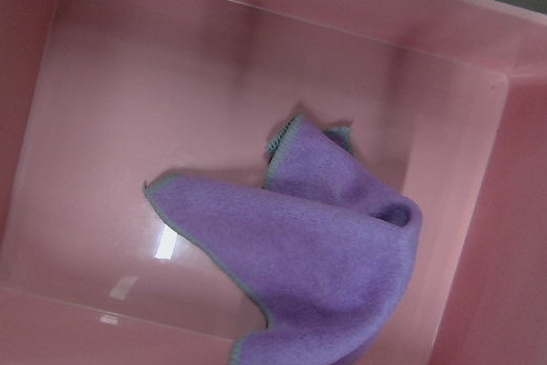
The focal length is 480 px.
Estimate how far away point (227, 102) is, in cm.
31.4
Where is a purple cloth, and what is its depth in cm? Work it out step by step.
Position in the image: (314, 264)
Endpoints: (266, 167), (354, 360)
Size in pixels = √((354 − 266)² + (360 − 167)²) = 212 px
Real size ≈ 13.5 cm
Distance from the camera = focal length × real size ÷ size in pixels = 480 × 13.5 ÷ 212 = 30.6 cm
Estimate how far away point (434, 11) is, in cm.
23.8
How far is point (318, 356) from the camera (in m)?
0.277
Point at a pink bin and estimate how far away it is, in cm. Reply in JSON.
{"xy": [122, 71], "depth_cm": 31.0}
